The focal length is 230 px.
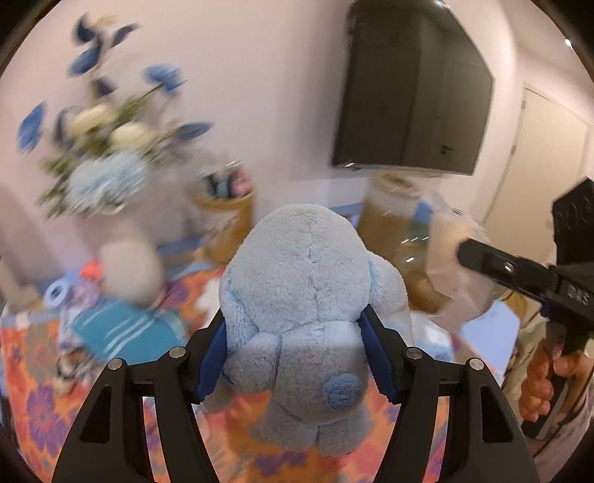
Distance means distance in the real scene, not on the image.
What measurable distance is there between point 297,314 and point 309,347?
0.015 meters

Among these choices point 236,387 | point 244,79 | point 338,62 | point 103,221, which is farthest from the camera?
point 338,62

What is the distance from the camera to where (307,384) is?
8.4 cm

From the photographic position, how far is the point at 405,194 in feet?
0.765

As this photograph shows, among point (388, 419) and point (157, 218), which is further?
point (157, 218)

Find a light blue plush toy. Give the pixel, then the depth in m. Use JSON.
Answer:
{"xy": [308, 297], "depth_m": 0.093}

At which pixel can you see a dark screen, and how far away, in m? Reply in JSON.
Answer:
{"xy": [411, 93], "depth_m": 0.386}

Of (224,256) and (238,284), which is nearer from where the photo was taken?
(238,284)

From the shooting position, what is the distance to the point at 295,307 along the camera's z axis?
93 millimetres

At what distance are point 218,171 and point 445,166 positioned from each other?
747 millimetres

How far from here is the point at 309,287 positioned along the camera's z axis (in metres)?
0.093

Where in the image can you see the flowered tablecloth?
(33, 371)

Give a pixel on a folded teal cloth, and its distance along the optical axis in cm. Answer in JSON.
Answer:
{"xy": [122, 327], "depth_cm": 18.7}

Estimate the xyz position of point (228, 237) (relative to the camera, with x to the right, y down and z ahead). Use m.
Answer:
(-0.108, -0.017, 0.346)

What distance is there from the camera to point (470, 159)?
2.541 ft

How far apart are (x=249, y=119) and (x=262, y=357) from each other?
40.0 cm

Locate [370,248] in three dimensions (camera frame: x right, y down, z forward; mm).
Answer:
(97, 1, 291)

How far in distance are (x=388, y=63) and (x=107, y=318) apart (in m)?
0.609

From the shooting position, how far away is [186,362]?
6.8 cm

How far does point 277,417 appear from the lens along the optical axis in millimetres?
87

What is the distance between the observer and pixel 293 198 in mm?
531
